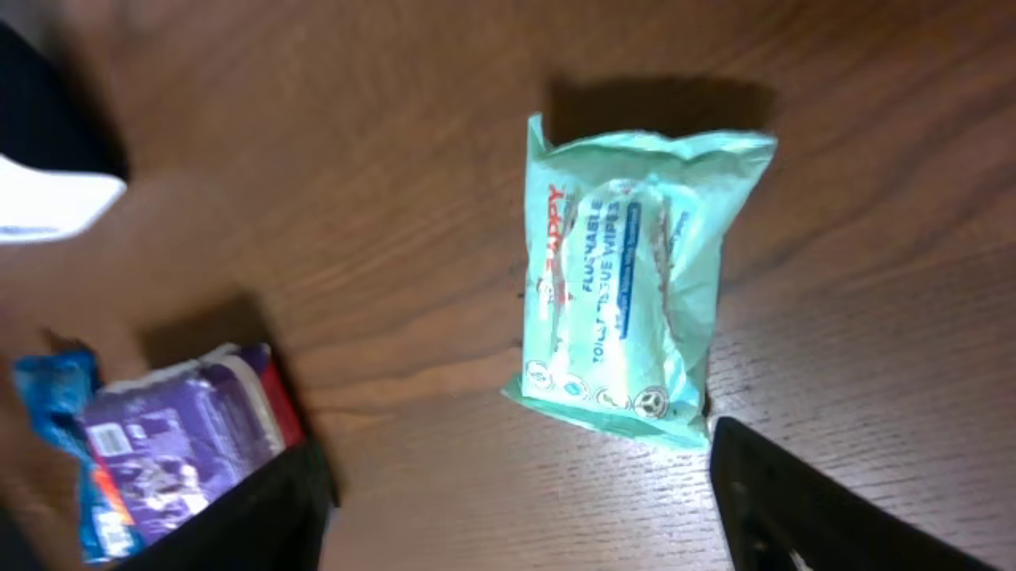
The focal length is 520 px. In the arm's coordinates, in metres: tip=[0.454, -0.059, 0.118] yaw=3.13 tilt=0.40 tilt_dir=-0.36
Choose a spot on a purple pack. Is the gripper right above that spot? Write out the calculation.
Purple pack: at (181, 425)
Spot straight below the gripper: (621, 287)
Offset right in the image: about -0.209 m
Offset up in the image: about -0.087 m
Image right, in the arm's axes = (cos(yaw), sin(yaw)) = (cos(3.13), sin(3.13)) = (-1.000, 0.012)
Image up, in the arm's axes = (-sin(yaw), cos(yaw)) = (-0.012, -1.000)
Move = offset right * image right + offset up * image up = -0.209 * (-1.000, 0.012) + (-0.087) * (-0.012, -1.000) = (0.210, 0.084) m
New position = tip + move = (0.454, -0.059) + (0.210, 0.084) = (0.664, 0.025) m
Distance to move = sqrt(0.210^2 + 0.084^2) = 0.226 m
Lined up (within 0.02 m)? 0.226 >= 0.02, so no
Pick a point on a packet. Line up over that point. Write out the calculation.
Packet: at (637, 195)
Spot straight below the gripper: (621, 287)
Offset right in the image: about 0.010 m
Offset up in the image: about 0.042 m
Image right, in the arm's axes = (cos(yaw), sin(yaw)) = (cos(3.13), sin(3.13)) = (-1.000, 0.012)
Image up, in the arm's axes = (-sin(yaw), cos(yaw)) = (-0.012, -1.000)
Move = offset right * image right + offset up * image up = 0.010 * (-1.000, 0.012) + 0.042 * (-0.012, -1.000) = (-0.011, -0.042) m
New position = tip + move = (0.454, -0.059) + (-0.011, -0.042) = (0.443, -0.101) m
Distance to move = sqrt((-0.011)^2 + (-0.042)^2) = 0.043 m
Lined up to begin with (within 0.02 m)? 0.043 >= 0.02, so no
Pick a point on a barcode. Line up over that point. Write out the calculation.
Barcode: at (111, 443)
Spot straight below the gripper: (621, 287)
Offset right in the image: about -0.271 m
Offset up in the image: about -0.112 m
Image right, in the arm's axes = (cos(yaw), sin(yaw)) = (cos(3.13), sin(3.13)) = (-1.000, 0.012)
Image up, in the arm's axes = (-sin(yaw), cos(yaw)) = (-0.012, -1.000)
Move = offset right * image right + offset up * image up = -0.271 * (-1.000, 0.012) + (-0.112) * (-0.012, -1.000) = (0.272, 0.109) m
New position = tip + move = (0.454, -0.059) + (0.272, 0.109) = (0.726, 0.050) m
Distance to move = sqrt(0.272^2 + 0.109^2) = 0.293 m
Lined up to begin with (within 0.02 m)? 0.293 >= 0.02, so no
